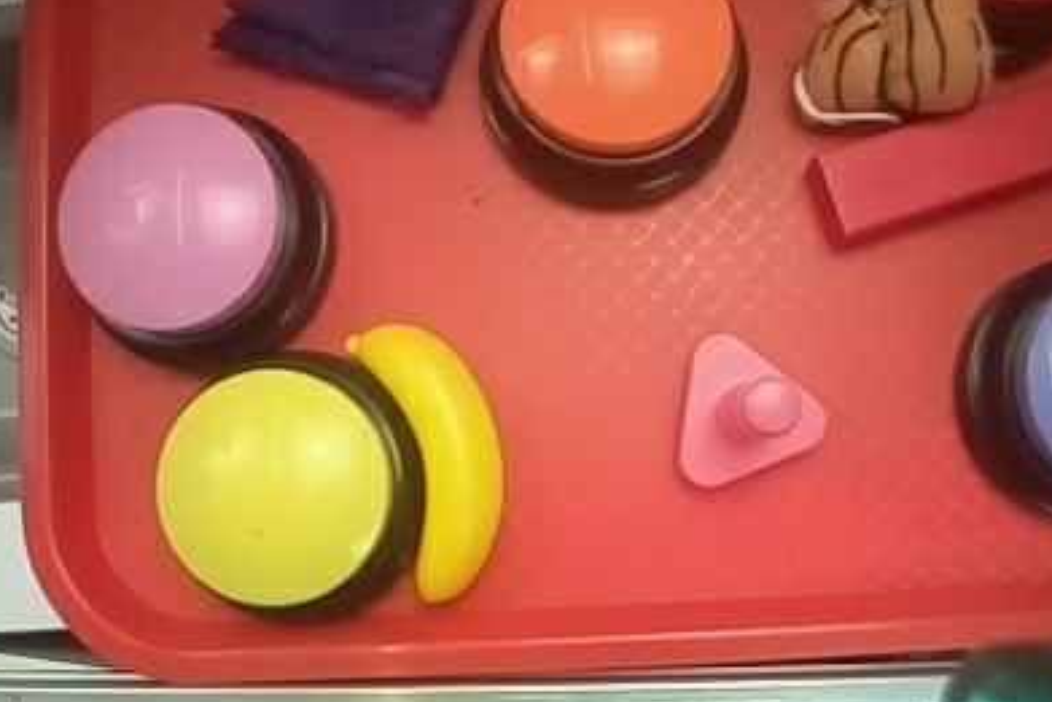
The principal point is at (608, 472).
**With axes x forward, y right, z down, give the vector in centimetres that goes from the camera to the pink button.**
[26.0, -12.7, -7.5]

**Write the position of the small bright pink toy bolt relative to the camera as x, y, z, in centimetres, using the axes x forward, y right, z down.**
[24.0, 3.7, -1.7]

